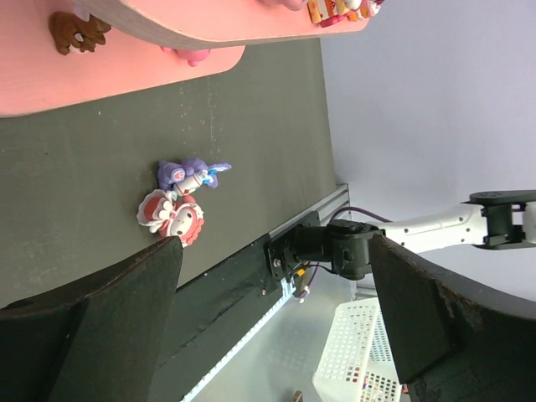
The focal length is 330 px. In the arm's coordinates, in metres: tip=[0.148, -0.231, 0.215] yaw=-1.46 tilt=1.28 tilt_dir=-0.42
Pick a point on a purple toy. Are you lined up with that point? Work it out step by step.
Purple toy: pixel (172, 173)
Where the gripper would land if lowered vertically: (52, 239)
Offset right in the image ≈ 0.089 m
Offset up in the image ≈ 0.064 m
Image right, in the arm's axes = (cos(yaw), sin(yaw)) = (cos(-1.46), sin(-1.46)) = (0.111, -0.994)
Image up, in the arm's axes = (-sin(yaw), cos(yaw)) = (0.994, 0.111)
Move = offset right × image right + offset up × image up = 0.089 × (0.111, -0.994) + 0.064 × (0.994, 0.111) = (0.073, -0.081) m
Target = tip + move = (0.148, -0.231) + (0.073, -0.081) = (0.221, -0.312) m
Length of the move = √(0.073² + (-0.081)²) = 0.109 m
Lined up (within 0.02 m)? 0.109 ≥ 0.02, so no
